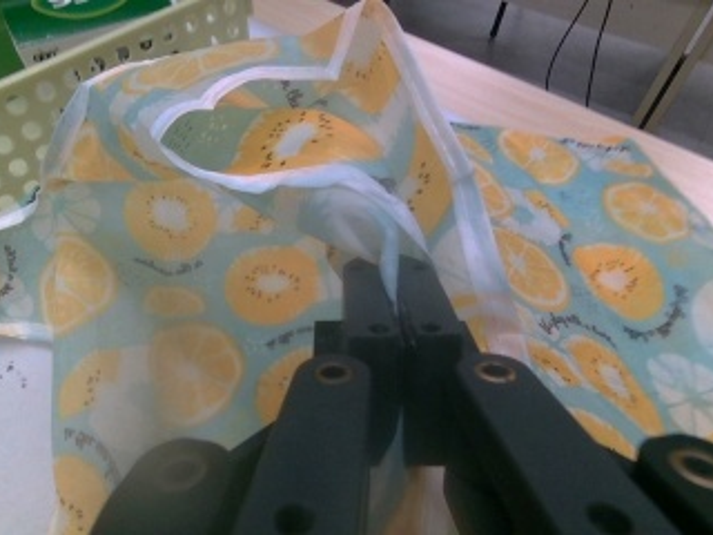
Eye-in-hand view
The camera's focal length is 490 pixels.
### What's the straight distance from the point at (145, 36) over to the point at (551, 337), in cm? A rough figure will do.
26

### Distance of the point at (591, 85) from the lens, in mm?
1489

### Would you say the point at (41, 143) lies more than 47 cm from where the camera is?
no

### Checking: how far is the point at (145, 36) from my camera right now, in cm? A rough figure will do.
26

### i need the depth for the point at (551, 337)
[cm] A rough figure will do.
23

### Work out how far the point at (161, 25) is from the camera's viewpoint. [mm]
260

